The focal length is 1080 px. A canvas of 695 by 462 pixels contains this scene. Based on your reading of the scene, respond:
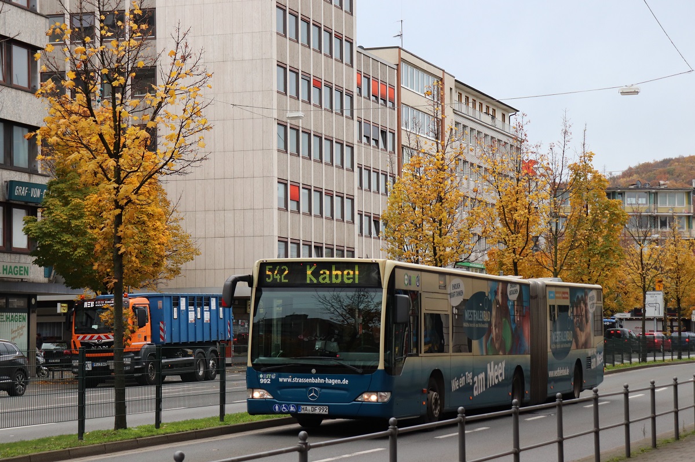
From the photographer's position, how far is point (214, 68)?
195 ft

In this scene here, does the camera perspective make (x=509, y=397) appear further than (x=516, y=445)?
Yes

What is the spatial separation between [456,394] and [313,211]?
1742 inches

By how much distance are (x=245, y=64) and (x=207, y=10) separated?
3835mm

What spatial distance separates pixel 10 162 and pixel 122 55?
85.0 ft

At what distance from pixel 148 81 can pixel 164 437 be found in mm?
44802

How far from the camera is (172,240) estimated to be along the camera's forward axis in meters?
55.4

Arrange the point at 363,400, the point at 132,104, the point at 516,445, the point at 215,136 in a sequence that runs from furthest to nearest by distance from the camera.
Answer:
the point at 215,136 > the point at 132,104 > the point at 363,400 > the point at 516,445

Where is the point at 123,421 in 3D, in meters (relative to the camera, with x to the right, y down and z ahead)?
(-3.60, 3.06, 17.39)

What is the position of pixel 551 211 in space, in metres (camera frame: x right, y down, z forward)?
(7.91, -0.74, 42.03)

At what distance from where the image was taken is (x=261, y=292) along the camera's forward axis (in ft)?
58.3

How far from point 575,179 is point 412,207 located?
9.33 metres

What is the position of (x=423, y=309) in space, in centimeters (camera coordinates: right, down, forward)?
(130, 135, 1856)

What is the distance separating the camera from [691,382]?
56.1 feet

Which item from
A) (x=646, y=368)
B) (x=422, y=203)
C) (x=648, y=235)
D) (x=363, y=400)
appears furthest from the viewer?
(x=648, y=235)

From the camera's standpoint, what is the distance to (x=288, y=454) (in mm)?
6688

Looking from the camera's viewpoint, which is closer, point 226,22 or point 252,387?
point 252,387

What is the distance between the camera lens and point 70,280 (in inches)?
1647

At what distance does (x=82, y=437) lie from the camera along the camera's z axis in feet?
52.9

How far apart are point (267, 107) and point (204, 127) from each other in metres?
40.5

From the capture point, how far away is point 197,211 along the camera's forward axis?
197 feet

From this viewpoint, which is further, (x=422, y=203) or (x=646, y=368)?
(x=646, y=368)

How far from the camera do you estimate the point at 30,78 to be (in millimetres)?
42625
